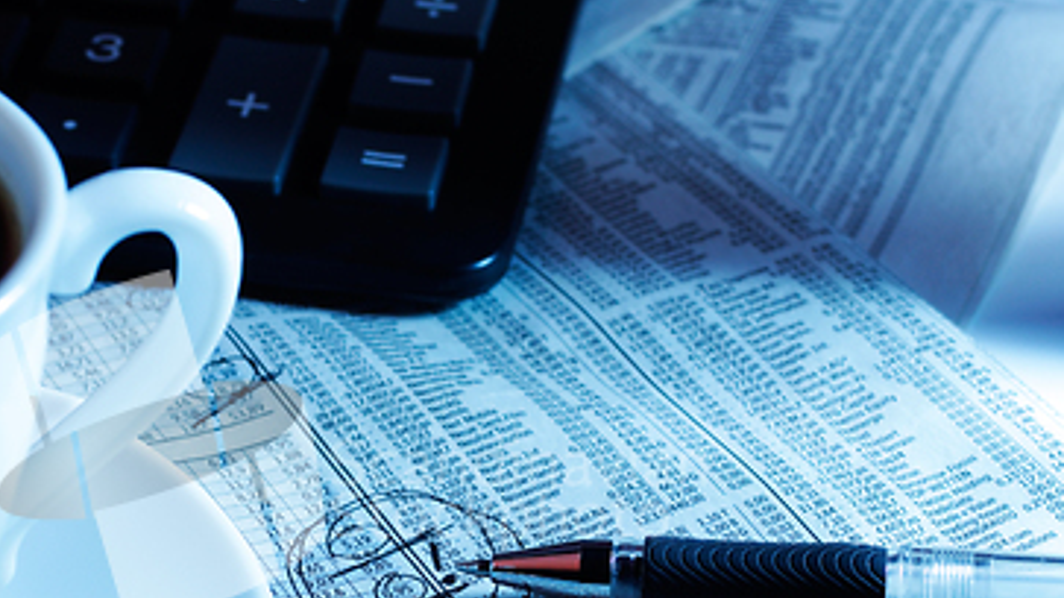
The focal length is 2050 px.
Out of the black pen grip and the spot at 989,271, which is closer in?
The black pen grip, it seems.
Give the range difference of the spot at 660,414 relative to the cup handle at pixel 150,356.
About 6.4 cm further away.
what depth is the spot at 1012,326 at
29.6 cm, roughly.
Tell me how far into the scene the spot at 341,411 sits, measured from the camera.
I'd say 27.4 cm.
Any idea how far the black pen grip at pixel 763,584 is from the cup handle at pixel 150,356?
Just about 8.0 cm.
